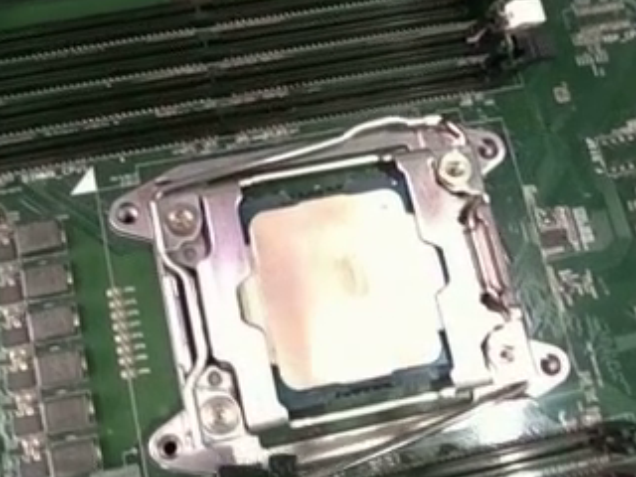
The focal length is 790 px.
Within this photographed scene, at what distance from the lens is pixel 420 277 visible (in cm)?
19.3

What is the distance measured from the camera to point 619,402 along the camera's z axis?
8.06 inches

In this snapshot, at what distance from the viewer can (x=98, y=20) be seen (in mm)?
195

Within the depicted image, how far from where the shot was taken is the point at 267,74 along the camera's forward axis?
0.661ft

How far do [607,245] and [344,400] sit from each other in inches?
3.15

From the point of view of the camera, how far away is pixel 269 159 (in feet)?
0.645

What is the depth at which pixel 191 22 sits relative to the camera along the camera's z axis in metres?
0.200

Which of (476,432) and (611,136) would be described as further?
(611,136)

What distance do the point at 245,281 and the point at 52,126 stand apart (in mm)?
62

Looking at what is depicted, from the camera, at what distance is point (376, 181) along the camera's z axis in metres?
0.199

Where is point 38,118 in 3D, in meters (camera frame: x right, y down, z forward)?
(-0.069, -0.030, 0.187)

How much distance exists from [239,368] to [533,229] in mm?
84

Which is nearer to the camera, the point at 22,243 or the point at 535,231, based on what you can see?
the point at 22,243

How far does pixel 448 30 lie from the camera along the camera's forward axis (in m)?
0.212

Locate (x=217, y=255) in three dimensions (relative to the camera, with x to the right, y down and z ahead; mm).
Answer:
(-24, 4, 186)

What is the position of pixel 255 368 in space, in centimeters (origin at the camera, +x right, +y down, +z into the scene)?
(-1.5, 3.0, 18.3)

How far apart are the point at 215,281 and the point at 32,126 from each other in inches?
2.36

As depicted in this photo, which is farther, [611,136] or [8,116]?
[611,136]

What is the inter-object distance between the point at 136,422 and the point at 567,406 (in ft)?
0.340

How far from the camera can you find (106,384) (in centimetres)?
18.2

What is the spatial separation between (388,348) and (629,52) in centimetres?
10.9
